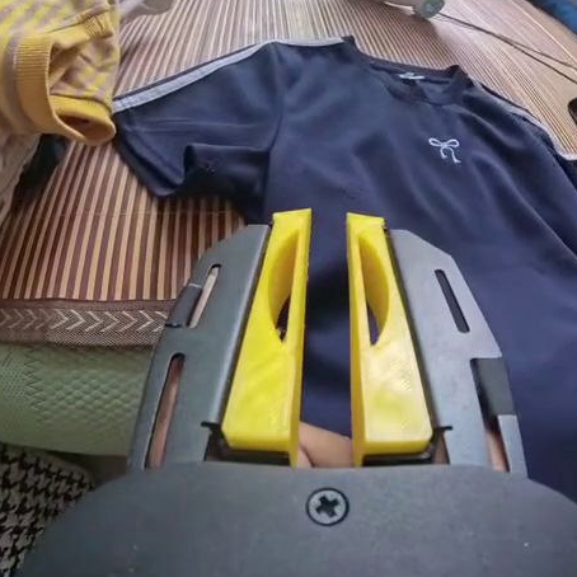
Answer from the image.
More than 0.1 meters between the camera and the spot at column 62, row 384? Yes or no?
yes
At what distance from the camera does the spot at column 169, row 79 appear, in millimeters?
about 431 millimeters
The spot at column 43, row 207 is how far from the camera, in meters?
about 0.339 meters
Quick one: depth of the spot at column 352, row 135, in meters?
about 0.429 meters
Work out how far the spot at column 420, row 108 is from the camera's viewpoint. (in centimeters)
about 49.4 centimeters
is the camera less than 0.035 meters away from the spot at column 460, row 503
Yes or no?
no
